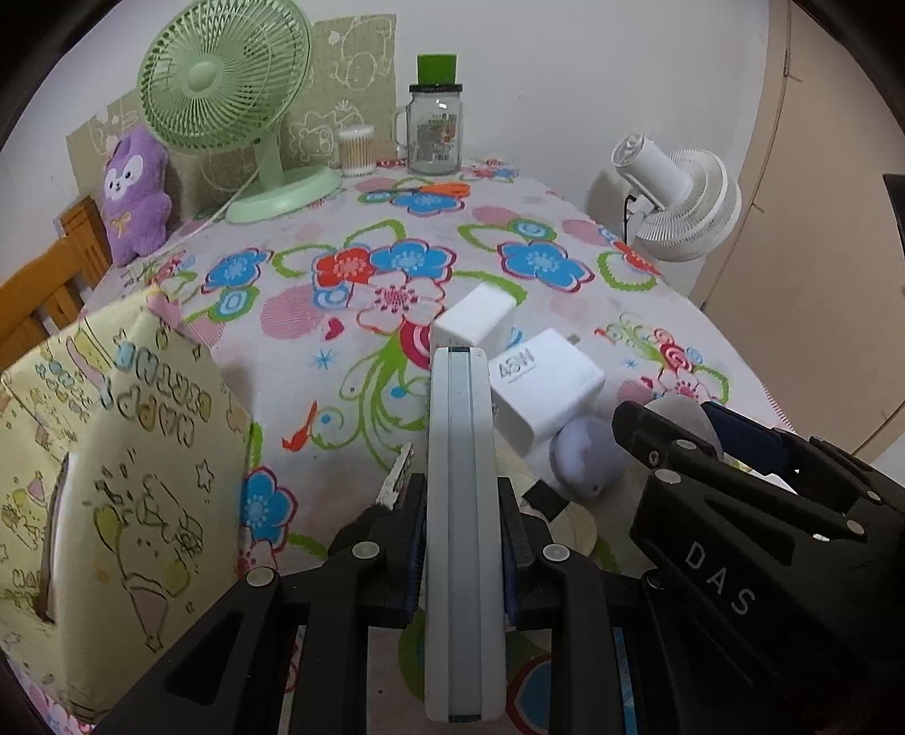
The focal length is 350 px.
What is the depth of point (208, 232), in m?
0.34
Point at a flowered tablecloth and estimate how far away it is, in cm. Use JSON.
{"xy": [396, 266], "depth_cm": 26.6}
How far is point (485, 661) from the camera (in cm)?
6.3
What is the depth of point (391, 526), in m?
0.09
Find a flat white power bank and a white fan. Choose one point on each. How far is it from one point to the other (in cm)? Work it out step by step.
Flat white power bank: pixel (464, 509), depth ≈ 8.9 cm
White fan: pixel (679, 198), depth ≈ 50.4 cm
Offset in the image plane ≈ 61.2 cm
Depth offset = 50.4 - 8.9 = 41.5 cm
Distance = sqrt(offset in the image plane^2 + depth offset^2) = sqrt(61.2^2 + 41.5^2) = 73.9 cm
